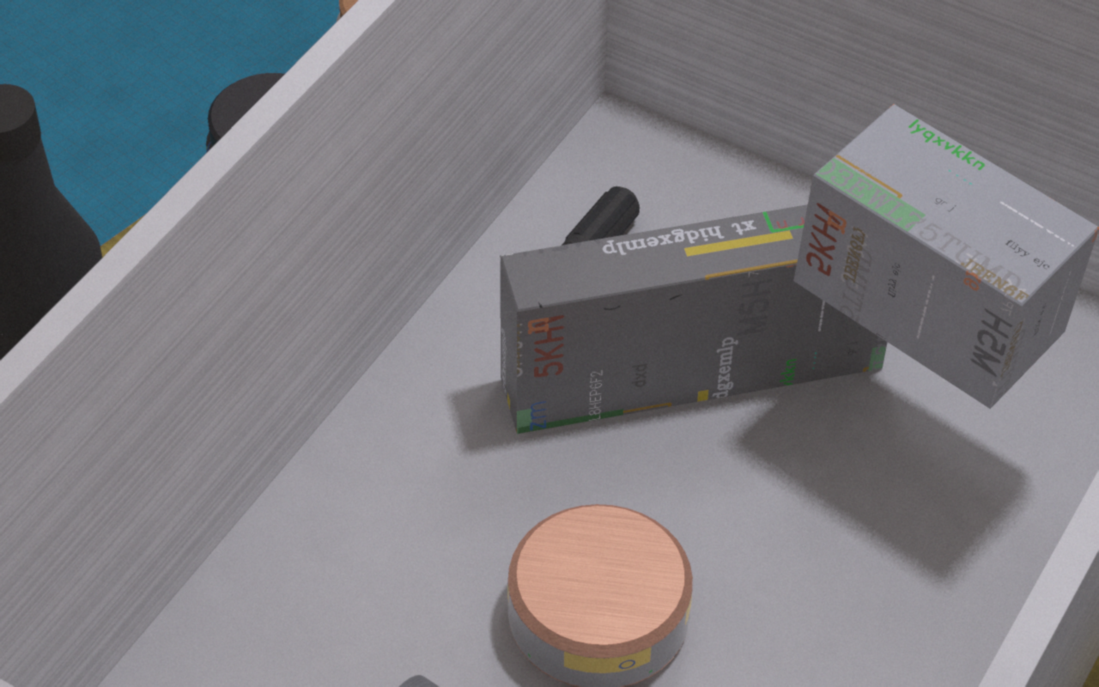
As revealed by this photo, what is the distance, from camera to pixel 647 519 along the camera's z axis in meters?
1.068

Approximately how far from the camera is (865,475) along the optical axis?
3.708ft

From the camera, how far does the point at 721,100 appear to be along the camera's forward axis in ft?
4.142

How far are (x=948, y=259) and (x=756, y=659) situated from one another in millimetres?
208

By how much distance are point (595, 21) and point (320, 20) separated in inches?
59.93

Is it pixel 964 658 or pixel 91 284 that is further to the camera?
pixel 964 658

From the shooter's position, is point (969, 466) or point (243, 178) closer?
point (243, 178)

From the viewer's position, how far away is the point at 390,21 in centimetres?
103.4

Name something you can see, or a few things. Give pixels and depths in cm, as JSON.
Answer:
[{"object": "box", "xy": [667, 321], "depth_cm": 110.5}]

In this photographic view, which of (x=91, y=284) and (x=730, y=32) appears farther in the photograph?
(x=730, y=32)

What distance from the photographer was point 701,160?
1273 mm

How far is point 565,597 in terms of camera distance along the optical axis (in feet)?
3.409

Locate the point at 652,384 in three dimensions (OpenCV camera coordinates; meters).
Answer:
(0.052, 0.020, 1.139)

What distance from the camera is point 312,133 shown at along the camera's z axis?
39.83 inches

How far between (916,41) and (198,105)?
1.592m

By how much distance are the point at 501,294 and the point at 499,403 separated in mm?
71

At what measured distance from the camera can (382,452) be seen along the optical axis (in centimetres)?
113.6

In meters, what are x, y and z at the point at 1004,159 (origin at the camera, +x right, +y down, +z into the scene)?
(0.235, -0.095, 1.180)
